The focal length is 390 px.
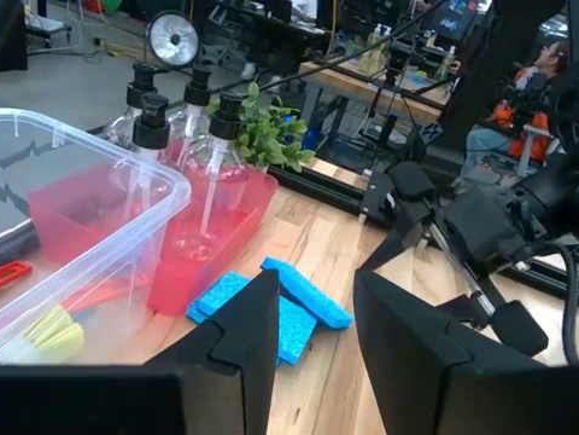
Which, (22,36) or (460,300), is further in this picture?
(22,36)

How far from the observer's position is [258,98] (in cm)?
54.7

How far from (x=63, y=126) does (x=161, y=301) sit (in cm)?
17.8

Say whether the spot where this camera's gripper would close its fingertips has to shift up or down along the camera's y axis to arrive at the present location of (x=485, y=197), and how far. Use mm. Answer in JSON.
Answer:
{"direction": "up", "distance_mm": 36}

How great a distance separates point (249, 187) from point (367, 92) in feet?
4.582

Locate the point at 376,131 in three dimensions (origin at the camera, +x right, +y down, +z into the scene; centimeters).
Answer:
(70.9, -70.1, 319.5)

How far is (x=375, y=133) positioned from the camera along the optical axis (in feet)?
10.397

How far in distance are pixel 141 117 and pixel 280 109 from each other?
0.864 ft

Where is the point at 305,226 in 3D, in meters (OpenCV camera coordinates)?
(0.024, 0.014, 0.599)

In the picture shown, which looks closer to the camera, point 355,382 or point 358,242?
point 355,382

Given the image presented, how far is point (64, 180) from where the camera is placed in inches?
13.64

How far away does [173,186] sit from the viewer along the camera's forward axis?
0.997 ft

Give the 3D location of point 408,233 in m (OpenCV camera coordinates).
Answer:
(0.116, 0.016, 0.383)

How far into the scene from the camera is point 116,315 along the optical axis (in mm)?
307

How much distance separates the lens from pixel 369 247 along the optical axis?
59.9 cm

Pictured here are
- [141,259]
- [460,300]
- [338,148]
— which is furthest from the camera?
[338,148]

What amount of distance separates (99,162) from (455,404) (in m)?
0.339

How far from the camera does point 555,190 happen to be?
11.85 inches

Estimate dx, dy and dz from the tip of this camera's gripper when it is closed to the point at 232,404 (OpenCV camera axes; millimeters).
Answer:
(-16, 5, -57)

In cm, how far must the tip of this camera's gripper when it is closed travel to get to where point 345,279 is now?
41.3

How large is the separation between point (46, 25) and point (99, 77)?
2.545 feet

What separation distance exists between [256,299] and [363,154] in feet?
8.995

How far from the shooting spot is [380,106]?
1.752 metres

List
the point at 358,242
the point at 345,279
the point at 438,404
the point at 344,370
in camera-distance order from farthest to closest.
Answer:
the point at 358,242, the point at 345,279, the point at 344,370, the point at 438,404

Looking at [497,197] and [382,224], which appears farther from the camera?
[382,224]

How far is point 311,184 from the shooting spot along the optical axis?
696 mm

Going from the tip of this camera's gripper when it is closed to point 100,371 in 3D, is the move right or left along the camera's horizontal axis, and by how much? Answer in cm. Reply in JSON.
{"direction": "left", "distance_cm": 2.5}
